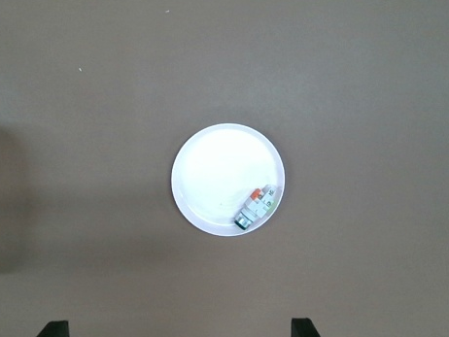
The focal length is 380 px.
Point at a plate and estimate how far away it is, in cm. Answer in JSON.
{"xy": [227, 161], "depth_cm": 62.1}
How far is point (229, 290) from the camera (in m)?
0.65
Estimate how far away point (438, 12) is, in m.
0.60
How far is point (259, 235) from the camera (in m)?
0.64
